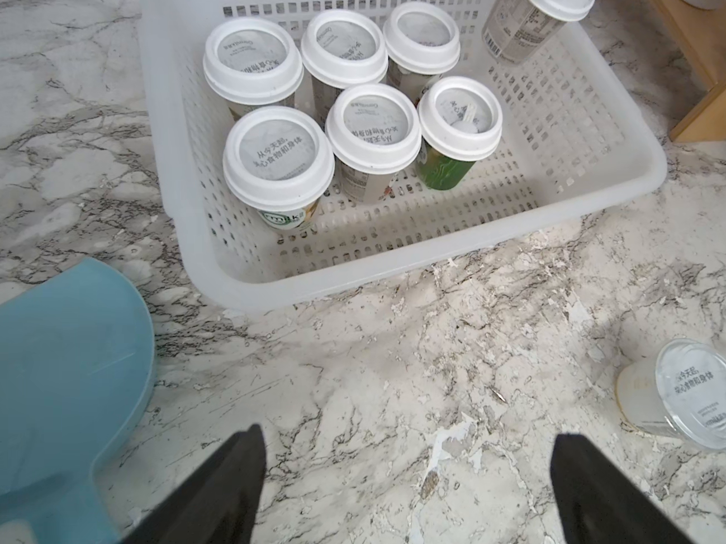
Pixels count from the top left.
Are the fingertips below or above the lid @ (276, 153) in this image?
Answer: The fingertips appear below the lid @ (276, 153) in the image.
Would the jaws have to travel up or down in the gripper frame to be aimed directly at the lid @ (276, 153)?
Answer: Shift up.
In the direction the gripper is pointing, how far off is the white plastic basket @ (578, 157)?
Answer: 26.2 centimeters or so.
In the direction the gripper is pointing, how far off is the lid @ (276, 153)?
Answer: 18.0 centimeters or so.
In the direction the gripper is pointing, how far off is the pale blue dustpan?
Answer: 9.5 centimeters or so.
